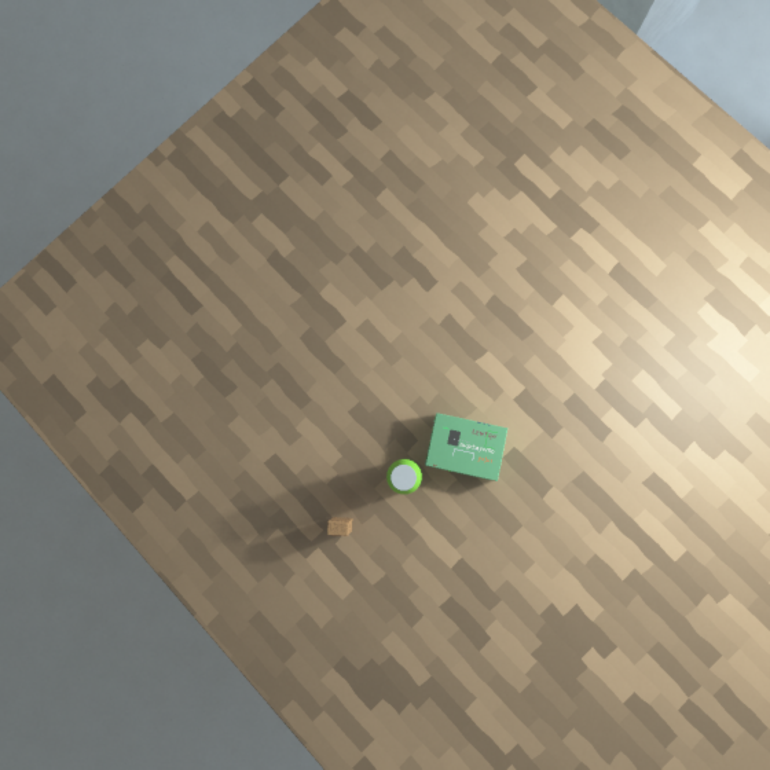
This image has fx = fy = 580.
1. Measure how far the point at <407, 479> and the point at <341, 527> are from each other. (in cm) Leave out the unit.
11.5
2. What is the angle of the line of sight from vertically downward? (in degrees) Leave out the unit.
8
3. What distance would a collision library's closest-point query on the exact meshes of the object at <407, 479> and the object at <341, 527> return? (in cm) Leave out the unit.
7.0
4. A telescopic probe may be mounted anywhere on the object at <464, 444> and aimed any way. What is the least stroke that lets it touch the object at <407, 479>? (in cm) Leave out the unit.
0.9
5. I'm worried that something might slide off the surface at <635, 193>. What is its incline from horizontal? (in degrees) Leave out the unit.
0
